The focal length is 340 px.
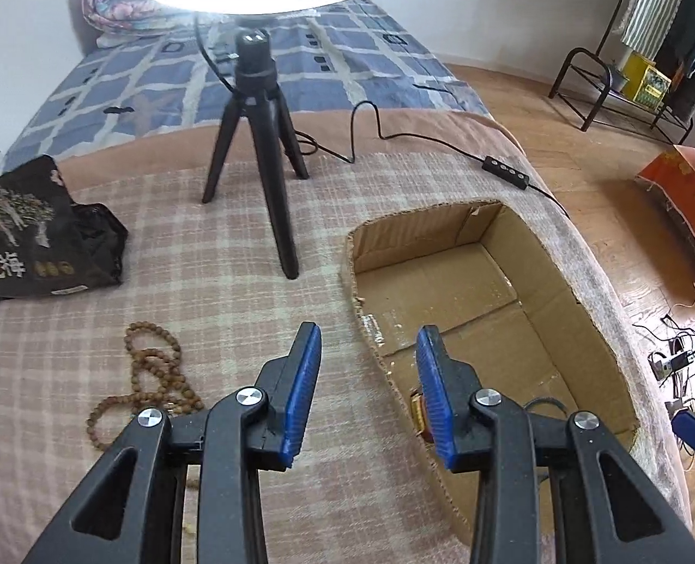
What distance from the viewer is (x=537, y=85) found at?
1465mm

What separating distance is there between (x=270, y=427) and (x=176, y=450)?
0.087ft

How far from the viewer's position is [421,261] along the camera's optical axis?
311 mm

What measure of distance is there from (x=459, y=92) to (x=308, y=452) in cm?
65.8

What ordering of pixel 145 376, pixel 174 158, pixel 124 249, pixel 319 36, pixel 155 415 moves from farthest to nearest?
pixel 319 36 > pixel 174 158 > pixel 124 249 > pixel 145 376 > pixel 155 415

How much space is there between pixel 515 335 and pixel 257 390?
26.5cm

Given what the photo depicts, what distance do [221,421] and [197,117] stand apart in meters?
0.50

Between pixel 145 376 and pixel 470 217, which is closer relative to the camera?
pixel 145 376

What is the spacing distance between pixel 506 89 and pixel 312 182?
1.54 metres

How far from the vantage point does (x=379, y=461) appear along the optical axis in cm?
22.2

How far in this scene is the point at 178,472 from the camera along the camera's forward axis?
2.75 inches

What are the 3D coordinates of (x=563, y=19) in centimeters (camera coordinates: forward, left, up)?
(113.9, -120.4, 143.7)

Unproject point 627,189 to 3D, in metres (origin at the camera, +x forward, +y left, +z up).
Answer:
(1.046, -1.222, 0.370)

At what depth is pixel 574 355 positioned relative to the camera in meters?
0.24

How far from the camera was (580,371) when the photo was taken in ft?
0.79

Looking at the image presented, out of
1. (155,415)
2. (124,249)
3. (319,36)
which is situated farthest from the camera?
(319,36)

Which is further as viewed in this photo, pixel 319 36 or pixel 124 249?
pixel 319 36

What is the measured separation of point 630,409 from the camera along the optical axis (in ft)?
0.61

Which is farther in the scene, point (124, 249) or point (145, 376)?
point (124, 249)

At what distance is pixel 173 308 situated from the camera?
0.870 feet

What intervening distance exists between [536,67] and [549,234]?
1836 mm

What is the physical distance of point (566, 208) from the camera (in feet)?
2.95

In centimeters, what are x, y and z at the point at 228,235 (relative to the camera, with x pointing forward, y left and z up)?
(31.2, 11.6, 4.4)
